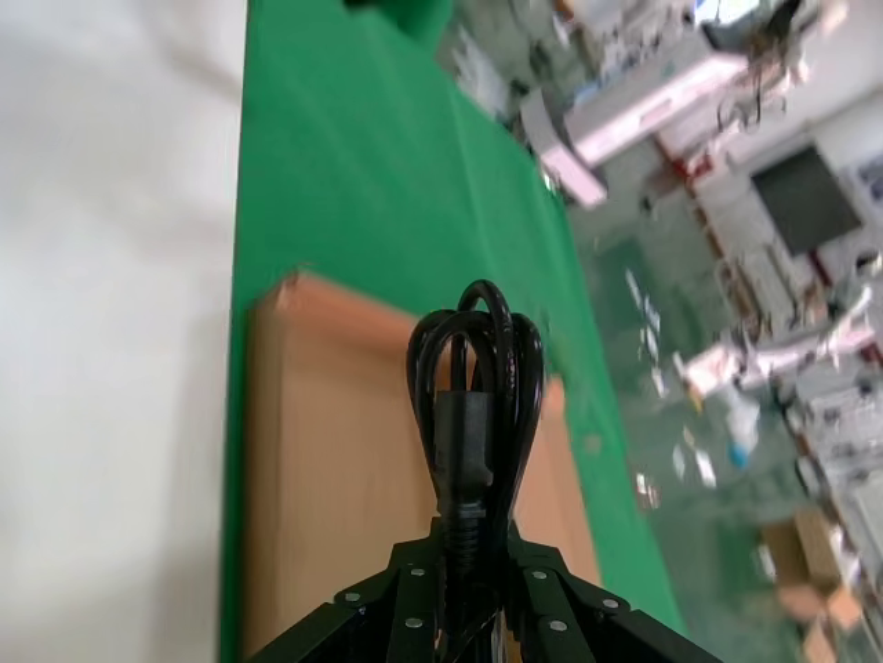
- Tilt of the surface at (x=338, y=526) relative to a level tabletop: 1°
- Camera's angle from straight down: 58°
